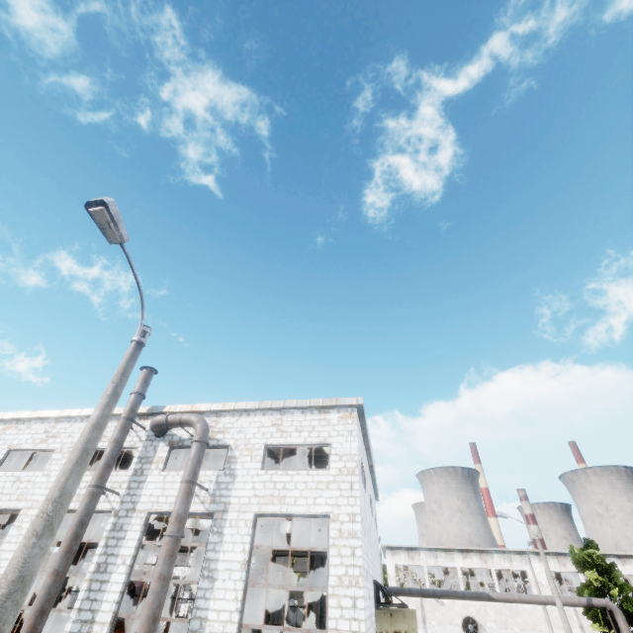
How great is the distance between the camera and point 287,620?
5456 centimetres

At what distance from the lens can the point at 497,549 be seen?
133 ft

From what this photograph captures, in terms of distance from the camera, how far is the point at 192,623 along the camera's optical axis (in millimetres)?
10195

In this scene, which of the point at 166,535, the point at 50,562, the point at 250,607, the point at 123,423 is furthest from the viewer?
the point at 50,562

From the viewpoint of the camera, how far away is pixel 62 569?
1092 centimetres

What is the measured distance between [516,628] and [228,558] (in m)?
45.2

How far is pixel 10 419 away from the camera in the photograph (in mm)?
17031

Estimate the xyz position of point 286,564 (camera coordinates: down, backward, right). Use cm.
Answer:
(3689, -4712, -449)

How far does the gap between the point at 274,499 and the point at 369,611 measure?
513 centimetres

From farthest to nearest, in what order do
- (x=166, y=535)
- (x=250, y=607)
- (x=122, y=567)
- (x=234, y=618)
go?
(x=250, y=607) > (x=122, y=567) > (x=166, y=535) > (x=234, y=618)

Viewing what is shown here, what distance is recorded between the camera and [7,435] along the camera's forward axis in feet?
54.0

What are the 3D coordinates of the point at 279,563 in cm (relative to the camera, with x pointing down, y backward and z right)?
(3677, -4716, -553)

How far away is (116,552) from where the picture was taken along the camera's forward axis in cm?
1195

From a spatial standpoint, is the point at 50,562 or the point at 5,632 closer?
the point at 5,632

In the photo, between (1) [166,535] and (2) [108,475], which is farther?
(2) [108,475]

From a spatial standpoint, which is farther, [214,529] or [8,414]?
[8,414]

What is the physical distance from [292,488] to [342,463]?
7.10ft

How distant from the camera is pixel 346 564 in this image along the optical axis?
10453 millimetres

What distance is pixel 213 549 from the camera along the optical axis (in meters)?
11.4

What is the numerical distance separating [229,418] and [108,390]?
951 cm

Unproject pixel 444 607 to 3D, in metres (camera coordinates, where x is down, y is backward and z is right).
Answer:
(35.32, -38.38, 15.53)

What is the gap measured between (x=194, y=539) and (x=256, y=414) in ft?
68.4

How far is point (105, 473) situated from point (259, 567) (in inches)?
729
